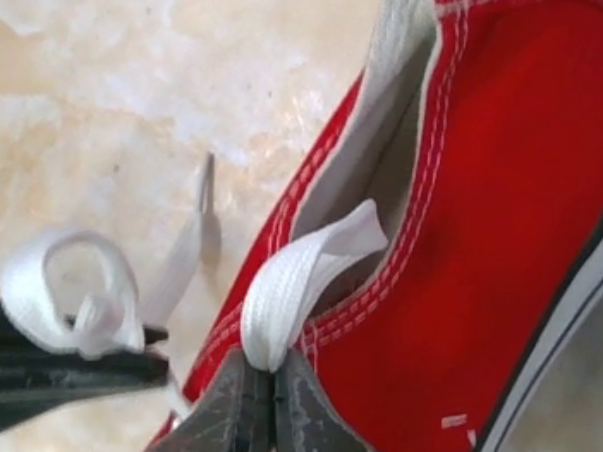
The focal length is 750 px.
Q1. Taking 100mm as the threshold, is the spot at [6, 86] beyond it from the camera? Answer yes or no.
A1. Yes.

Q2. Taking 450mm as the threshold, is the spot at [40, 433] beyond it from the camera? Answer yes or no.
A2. No.

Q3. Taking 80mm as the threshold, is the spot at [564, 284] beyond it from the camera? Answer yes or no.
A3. Yes.

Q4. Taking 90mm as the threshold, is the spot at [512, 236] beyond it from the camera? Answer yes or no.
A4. Yes.

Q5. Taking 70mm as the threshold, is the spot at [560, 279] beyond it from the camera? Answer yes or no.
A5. Yes.

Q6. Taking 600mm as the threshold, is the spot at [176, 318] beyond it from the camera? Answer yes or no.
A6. No.

